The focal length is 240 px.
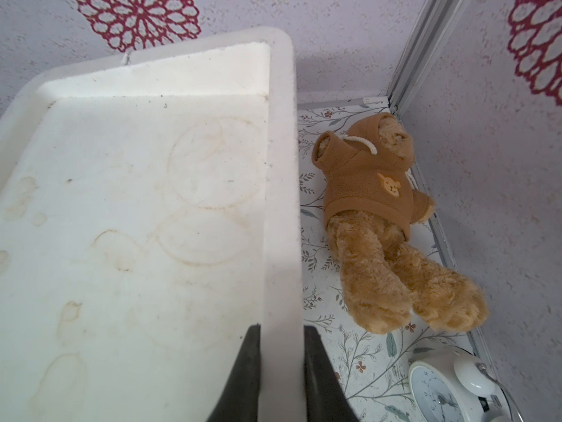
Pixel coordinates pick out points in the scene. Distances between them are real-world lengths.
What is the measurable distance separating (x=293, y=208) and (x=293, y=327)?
0.04 meters

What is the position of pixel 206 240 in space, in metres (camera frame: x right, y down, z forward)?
(-0.040, 0.014, 0.126)

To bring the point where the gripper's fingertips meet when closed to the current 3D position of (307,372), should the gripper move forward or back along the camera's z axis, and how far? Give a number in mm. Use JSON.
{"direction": "back", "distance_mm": 27}

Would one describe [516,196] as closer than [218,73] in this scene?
No

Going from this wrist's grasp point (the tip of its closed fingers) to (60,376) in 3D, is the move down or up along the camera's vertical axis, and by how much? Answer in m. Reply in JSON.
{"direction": "down", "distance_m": 0.021}

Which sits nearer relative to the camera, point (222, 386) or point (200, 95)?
point (222, 386)

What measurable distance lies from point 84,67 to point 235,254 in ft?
0.55

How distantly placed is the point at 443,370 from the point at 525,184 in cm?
22.6

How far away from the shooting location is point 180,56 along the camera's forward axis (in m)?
0.15

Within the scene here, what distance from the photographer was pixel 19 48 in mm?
375

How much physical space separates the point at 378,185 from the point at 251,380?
0.30 meters

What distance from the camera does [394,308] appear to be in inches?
8.74

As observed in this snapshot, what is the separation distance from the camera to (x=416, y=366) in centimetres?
27.7

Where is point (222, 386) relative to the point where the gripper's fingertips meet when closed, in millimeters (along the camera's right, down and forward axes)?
(-26, 21, 6)

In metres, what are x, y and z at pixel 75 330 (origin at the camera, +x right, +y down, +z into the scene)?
(-0.099, 0.054, 0.115)

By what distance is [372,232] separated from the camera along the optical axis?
0.924 feet

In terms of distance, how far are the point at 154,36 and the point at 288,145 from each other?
0.41m

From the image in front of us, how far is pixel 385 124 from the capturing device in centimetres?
34.7

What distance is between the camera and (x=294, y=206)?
99 mm

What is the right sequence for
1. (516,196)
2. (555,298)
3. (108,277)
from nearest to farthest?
(108,277) → (555,298) → (516,196)

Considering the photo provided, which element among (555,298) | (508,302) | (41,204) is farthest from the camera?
(508,302)

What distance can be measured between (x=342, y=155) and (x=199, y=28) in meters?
0.30

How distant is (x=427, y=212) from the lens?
1.186 ft

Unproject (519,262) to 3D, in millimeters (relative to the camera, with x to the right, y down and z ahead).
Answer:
(304, 61, 299)

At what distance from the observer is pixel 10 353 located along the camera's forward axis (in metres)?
0.11

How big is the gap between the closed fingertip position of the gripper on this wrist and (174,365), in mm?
52

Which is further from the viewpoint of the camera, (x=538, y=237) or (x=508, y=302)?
(x=508, y=302)
